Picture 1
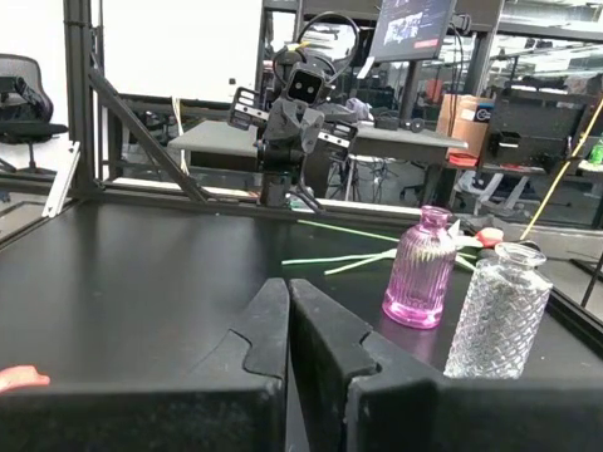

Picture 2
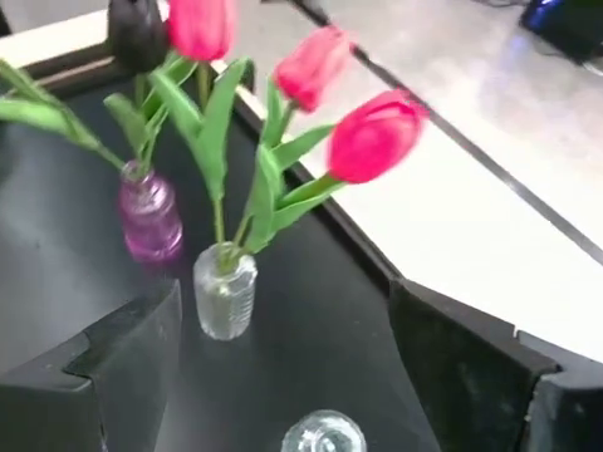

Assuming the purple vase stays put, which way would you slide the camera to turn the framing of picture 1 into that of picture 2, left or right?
right

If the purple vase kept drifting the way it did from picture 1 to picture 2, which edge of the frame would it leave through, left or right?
left

